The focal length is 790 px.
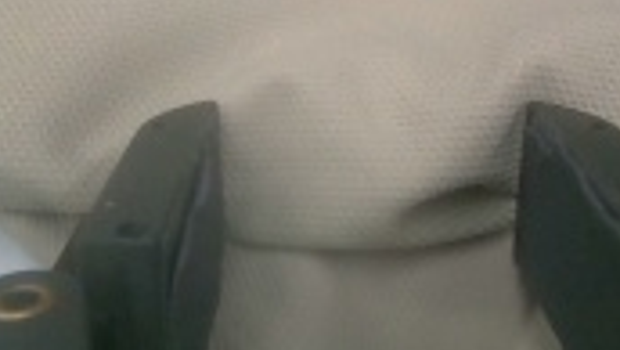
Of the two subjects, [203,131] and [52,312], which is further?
[203,131]

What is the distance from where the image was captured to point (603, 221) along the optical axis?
7.6 centimetres

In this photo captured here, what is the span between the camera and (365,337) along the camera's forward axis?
102mm

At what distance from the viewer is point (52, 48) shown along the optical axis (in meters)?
0.113

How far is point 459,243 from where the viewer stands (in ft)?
0.348

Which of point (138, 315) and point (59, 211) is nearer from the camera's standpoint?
point (138, 315)

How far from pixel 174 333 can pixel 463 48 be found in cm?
6.0

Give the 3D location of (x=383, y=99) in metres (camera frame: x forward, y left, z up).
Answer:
(0.104, -0.010, 0.010)

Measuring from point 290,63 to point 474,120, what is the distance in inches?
1.06

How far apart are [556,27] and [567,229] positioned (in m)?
0.036

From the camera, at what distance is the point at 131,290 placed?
2.82 inches

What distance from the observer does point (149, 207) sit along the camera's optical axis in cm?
7.7

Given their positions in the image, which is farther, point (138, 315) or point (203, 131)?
point (203, 131)

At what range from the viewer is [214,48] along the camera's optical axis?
0.384 feet

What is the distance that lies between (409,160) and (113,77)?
4.5 cm

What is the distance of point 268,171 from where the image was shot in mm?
102

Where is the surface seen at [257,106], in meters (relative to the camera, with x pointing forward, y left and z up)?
(0.104, 0.007, 0.009)

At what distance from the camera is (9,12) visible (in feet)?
0.383

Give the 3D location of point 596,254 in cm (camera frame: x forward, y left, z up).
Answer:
(7.8, -2.8, -0.8)

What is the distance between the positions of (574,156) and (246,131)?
0.041 m

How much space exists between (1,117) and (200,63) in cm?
2.9
